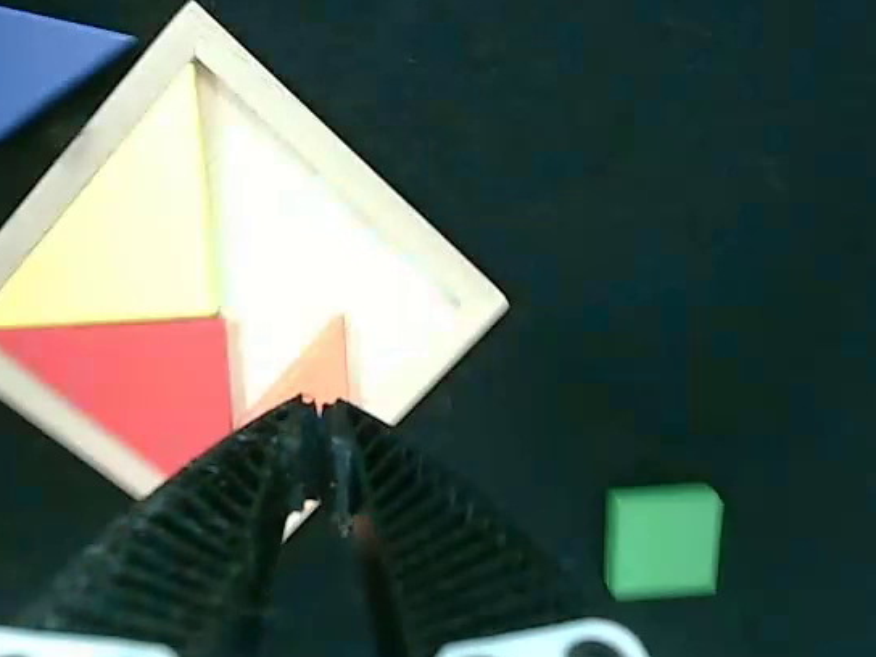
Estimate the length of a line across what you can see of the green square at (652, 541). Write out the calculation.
True span ≈ 3.8 cm
Edges: (604, 541), (720, 541)
Span in the image = 720 − 604 = 116 px
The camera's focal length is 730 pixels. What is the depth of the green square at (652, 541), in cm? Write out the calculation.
Distance = focal length × true span / span in the image = 730 × 3.8 / 116 = 23.9 cm
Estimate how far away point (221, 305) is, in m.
0.22
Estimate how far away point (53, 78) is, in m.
0.20
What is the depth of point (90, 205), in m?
0.21
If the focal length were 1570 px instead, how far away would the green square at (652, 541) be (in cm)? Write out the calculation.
Distance = focal length × true span / span in the image = 1570 × 3.8 / 116 = 51.4 cm
